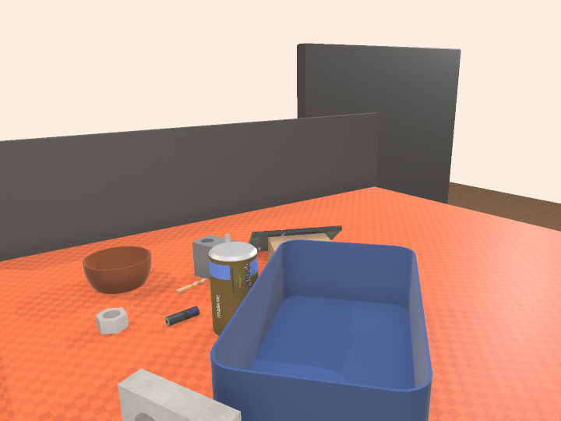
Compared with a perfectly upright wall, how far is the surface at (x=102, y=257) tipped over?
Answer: 5 degrees
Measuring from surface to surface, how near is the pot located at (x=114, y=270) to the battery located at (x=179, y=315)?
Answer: 131mm
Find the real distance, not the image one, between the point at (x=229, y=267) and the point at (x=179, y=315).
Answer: 138mm
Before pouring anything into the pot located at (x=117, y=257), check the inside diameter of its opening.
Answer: 108mm
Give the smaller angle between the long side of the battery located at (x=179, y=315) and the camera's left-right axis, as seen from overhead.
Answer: 40 degrees
